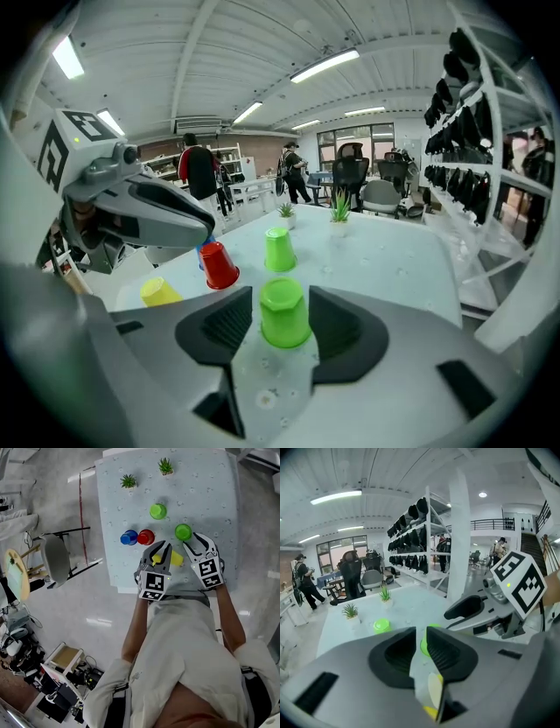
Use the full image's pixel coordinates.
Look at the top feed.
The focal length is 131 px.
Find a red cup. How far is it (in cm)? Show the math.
Pixel: (219, 265)
Edges: (203, 269), (232, 262)
Size in the image = sqrt((232 - 203)**2 + (269 - 262)**2) = 30 px
True size ~ 5.5 cm
Distance from the camera = focal length * true size / size in the image = 131 * 5.5 / 30 = 24.0 cm
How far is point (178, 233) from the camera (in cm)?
9.1
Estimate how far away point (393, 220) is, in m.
0.378
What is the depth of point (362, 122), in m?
3.790
